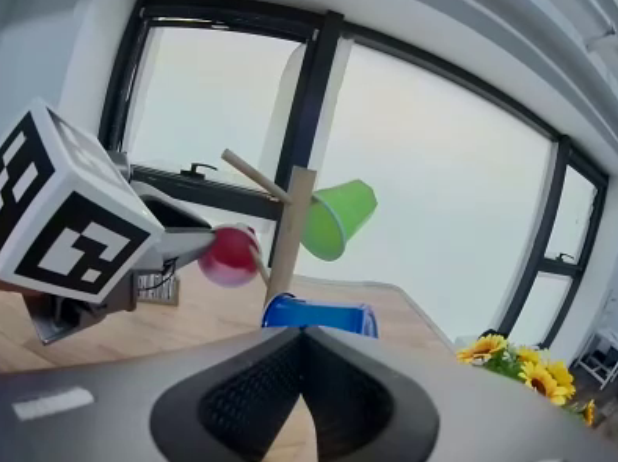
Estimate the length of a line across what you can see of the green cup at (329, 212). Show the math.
Actual size ≈ 5.1 cm
Endpoints: (312, 199), (356, 231)
Size in pixels = √((356 − 312)² + (231 − 199)²) = 54 px
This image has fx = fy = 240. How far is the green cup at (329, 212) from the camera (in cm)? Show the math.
Depth = focal length × actual size / size in pixels = 240 × 5.1 / 54 = 22.7 cm
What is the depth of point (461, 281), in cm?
126.1
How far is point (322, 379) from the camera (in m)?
0.082
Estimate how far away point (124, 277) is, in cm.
12.5
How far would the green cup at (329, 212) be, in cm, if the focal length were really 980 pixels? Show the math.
Depth = focal length × actual size / size in pixels = 980 × 5.1 / 54 = 92.6 cm
